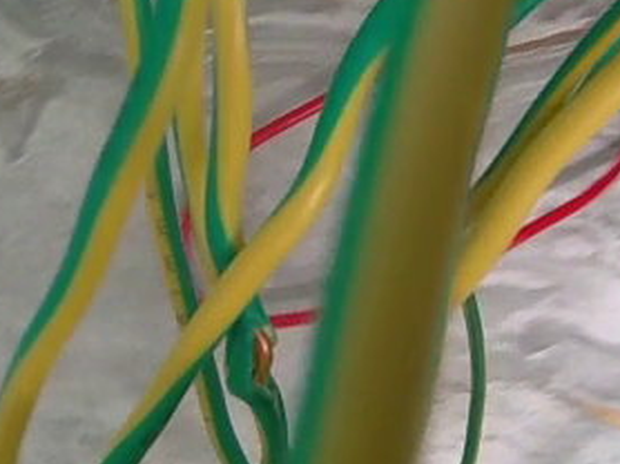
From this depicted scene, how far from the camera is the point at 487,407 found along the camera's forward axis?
0.173 meters

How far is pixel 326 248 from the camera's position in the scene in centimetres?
17.1

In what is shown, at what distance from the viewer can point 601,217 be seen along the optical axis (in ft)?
0.590

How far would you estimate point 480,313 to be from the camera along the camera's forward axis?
175mm

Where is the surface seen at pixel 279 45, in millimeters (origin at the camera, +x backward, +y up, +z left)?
(-173, 37, 6)

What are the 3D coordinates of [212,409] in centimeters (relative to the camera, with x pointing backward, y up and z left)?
(-16.1, -3.2, 1.8)

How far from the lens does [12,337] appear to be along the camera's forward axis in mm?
161

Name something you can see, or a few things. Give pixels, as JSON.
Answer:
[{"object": "cables", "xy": [221, 61]}]

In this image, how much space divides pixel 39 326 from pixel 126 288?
17 millimetres

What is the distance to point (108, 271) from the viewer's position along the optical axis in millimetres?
164

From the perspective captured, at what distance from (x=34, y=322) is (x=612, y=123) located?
0.122m

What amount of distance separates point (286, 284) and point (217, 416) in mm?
28

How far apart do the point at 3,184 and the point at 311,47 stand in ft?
0.213

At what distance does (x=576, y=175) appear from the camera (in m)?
0.180

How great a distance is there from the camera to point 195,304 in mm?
167
